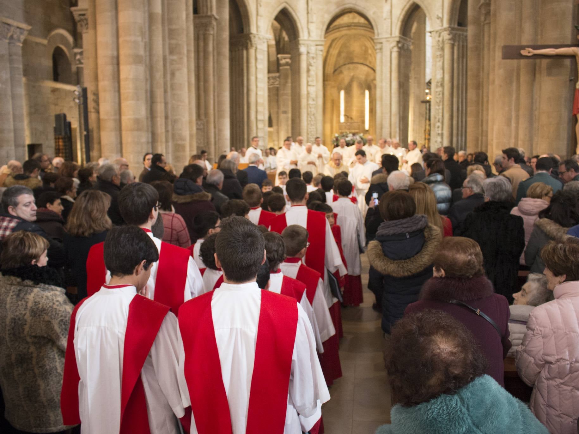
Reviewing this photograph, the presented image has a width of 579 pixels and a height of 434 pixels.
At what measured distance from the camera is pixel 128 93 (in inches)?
469

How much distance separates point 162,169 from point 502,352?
6716 millimetres

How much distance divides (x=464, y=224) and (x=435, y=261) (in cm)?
220

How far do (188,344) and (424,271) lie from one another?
91.2 inches

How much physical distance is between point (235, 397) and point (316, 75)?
25444mm

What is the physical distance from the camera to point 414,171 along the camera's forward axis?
29.9 feet

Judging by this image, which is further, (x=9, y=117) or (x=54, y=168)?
(x=9, y=117)

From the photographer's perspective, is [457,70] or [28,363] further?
[457,70]

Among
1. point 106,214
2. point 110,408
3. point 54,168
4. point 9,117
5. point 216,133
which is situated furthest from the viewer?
point 216,133

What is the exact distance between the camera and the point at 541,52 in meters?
11.5

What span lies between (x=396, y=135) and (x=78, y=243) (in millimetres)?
23585

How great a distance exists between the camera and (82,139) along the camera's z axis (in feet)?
57.7

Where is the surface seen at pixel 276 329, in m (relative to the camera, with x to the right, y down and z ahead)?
(-0.06, 0.49, 2.58)

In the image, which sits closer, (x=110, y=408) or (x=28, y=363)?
(x=110, y=408)

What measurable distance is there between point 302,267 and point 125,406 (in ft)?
6.26

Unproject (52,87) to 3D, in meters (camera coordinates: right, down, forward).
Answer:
(-7.80, -4.29, 19.54)

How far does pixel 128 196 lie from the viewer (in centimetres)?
358

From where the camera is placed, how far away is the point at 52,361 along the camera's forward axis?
3405 mm

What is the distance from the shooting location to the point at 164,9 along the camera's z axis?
46.0 ft

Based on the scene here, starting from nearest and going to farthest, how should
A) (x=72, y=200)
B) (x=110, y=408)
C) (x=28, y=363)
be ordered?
1. (x=110, y=408)
2. (x=28, y=363)
3. (x=72, y=200)

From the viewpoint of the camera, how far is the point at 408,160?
16913 mm

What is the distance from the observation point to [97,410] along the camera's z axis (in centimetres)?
270

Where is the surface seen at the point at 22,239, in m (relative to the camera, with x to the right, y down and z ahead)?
(-1.50, 0.13, 3.34)
